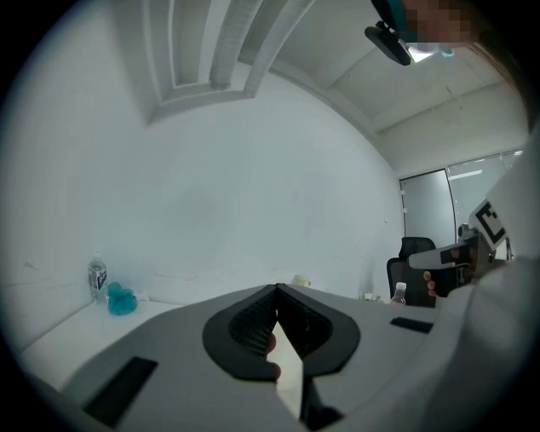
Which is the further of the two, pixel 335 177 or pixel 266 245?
pixel 335 177

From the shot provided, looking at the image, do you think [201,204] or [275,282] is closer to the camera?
[201,204]

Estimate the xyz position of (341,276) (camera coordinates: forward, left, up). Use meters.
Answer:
(0.821, -0.523, -0.445)

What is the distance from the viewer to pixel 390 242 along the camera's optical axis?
1295 mm

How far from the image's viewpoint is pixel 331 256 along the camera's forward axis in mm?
798

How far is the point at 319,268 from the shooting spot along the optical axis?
2.447ft

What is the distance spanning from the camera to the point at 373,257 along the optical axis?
105.0 centimetres

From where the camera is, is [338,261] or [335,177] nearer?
[338,261]

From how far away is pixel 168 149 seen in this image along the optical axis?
0.483 metres

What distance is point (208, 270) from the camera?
504 millimetres

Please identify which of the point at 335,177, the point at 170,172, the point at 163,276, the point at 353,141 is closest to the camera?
the point at 163,276

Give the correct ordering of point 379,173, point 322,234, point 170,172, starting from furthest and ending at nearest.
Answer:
1. point 379,173
2. point 322,234
3. point 170,172

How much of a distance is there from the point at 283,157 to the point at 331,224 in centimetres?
54.5

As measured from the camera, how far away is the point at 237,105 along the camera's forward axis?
653mm

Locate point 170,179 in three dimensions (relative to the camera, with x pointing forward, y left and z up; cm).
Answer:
(48.2, 44.0, 16.4)

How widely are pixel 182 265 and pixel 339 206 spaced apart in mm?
1018

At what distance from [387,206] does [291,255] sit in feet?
5.381

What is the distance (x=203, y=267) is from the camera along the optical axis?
0.496 metres

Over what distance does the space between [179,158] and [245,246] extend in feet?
1.720

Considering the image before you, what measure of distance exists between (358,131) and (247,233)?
1839mm

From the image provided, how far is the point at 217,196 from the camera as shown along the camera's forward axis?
0.560 metres

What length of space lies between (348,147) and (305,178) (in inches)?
30.83

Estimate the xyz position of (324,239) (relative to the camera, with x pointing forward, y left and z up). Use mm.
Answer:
(786, -356, -154)
